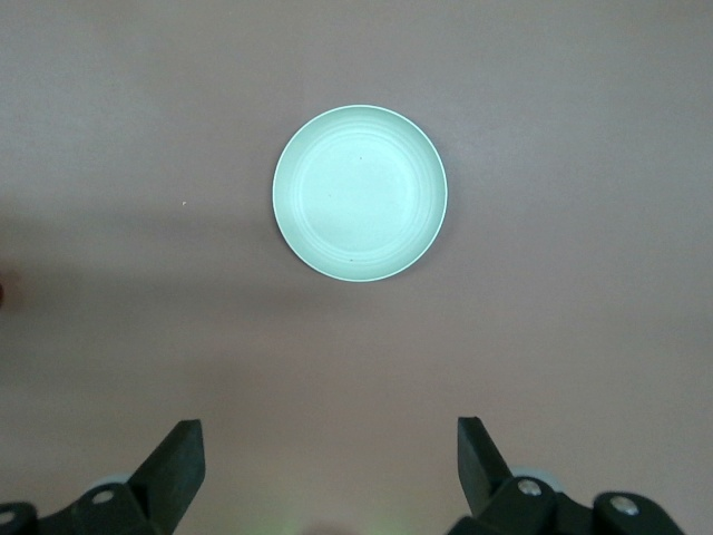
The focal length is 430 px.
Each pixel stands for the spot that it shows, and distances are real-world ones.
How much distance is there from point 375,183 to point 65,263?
452 mm

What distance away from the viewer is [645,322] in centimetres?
62.1

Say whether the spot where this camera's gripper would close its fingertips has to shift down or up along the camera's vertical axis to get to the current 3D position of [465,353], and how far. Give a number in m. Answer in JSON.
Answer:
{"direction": "down", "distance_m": 0.064}

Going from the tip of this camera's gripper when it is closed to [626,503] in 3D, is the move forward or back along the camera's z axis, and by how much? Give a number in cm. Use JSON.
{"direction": "back", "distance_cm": 6.9}

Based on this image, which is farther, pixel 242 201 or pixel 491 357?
pixel 491 357

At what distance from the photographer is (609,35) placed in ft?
1.80

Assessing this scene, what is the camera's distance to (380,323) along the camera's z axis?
622 mm

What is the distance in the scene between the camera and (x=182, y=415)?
64.6cm

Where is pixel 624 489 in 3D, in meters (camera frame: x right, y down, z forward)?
(0.418, 0.348, 0.674)

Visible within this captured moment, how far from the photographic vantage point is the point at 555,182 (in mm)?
583

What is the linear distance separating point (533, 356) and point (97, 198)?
0.66 metres

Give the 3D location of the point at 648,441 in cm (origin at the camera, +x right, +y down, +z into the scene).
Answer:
(44.7, 26.6, 65.8)

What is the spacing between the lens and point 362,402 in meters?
0.65

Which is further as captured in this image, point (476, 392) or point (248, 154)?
point (476, 392)

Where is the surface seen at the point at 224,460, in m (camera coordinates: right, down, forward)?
(-0.208, 0.296, 0.663)

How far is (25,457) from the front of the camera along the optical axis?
0.66 m

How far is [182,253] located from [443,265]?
367 mm

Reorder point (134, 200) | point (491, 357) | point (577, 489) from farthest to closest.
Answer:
point (577, 489)
point (491, 357)
point (134, 200)

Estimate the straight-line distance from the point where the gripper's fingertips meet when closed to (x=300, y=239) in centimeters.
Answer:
43.7

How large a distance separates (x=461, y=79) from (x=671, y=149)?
0.982ft

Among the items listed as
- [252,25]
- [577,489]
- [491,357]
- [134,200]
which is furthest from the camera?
[577,489]

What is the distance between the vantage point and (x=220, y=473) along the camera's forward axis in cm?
66.7

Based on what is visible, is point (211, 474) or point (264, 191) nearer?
point (264, 191)

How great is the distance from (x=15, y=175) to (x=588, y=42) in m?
0.78

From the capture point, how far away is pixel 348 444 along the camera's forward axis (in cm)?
65.9

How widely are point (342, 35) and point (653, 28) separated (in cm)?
39.8

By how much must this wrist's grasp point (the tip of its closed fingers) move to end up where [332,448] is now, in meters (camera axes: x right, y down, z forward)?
(-0.030, 0.216, 0.497)
